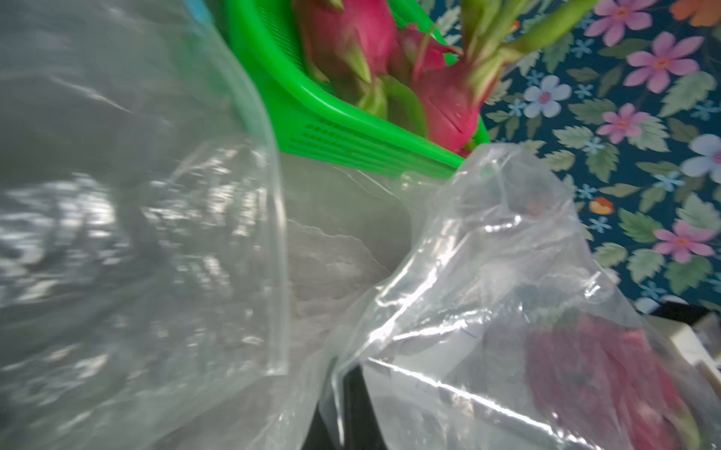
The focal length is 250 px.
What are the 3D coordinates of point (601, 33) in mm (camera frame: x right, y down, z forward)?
(541, -387, 538)

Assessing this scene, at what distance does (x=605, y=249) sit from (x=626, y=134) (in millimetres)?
237

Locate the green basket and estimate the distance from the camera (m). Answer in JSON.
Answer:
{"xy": [312, 128], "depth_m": 0.200}

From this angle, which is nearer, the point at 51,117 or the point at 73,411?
the point at 73,411

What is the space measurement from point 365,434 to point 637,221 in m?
0.78

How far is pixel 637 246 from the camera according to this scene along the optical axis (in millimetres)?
543

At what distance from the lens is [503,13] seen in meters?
0.22

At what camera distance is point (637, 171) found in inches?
20.82

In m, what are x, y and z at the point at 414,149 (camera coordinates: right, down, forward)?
(0.057, -0.063, 0.220)

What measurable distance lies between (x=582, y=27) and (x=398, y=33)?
56.3 cm

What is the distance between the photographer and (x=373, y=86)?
267 mm

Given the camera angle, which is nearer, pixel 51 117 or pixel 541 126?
pixel 51 117

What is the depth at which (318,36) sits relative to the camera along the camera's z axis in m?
0.26

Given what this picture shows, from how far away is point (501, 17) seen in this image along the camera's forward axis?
0.720 feet

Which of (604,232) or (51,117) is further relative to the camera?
(604,232)

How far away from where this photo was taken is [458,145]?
28.0 cm

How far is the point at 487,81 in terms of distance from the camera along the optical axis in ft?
0.80

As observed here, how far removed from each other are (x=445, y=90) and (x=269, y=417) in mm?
301
